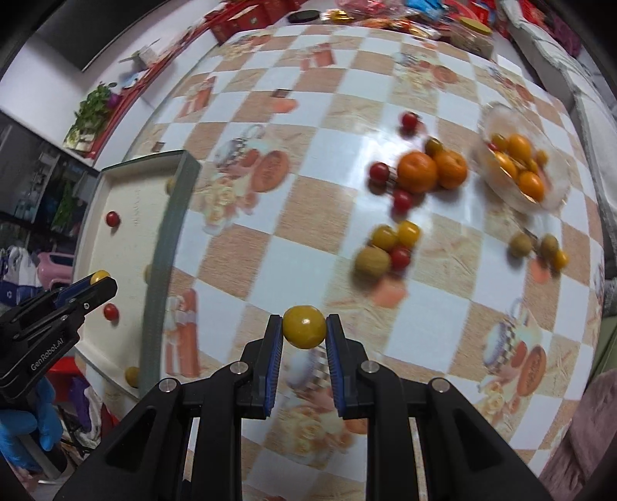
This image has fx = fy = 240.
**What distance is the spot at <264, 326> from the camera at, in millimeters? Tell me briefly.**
Estimated at 202 millimetres.

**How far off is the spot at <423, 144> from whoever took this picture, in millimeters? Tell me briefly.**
About 203 millimetres.

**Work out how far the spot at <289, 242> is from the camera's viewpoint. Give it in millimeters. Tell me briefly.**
Somewhere near 213 millimetres.

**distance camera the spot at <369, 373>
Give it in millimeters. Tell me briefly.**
Maybe 69 millimetres.

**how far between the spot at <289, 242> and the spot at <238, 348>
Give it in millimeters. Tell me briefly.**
Around 109 millimetres, point to point.

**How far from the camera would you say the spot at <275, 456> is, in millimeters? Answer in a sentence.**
The depth is 173 millimetres.

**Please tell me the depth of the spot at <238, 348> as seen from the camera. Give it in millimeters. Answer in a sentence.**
The spot at <238, 348> sits about 203 millimetres away.

